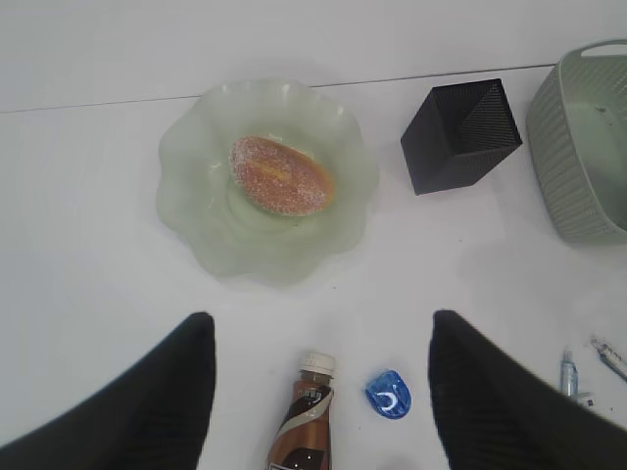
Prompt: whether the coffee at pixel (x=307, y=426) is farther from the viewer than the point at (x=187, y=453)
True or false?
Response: true

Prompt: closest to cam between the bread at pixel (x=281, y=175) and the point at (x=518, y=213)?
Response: the bread at pixel (x=281, y=175)

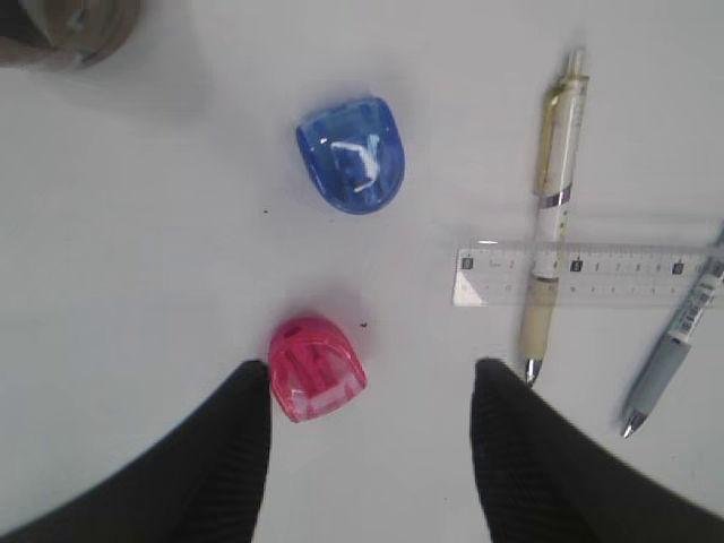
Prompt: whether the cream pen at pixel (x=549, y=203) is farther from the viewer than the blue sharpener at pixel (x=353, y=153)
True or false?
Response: true

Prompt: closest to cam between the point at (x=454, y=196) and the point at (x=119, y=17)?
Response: the point at (x=119, y=17)

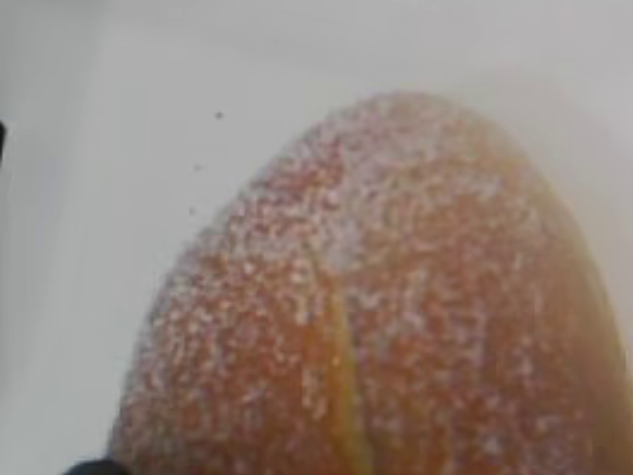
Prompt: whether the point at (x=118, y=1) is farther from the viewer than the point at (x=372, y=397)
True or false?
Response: true

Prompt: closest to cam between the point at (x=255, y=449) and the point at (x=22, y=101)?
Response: the point at (x=255, y=449)

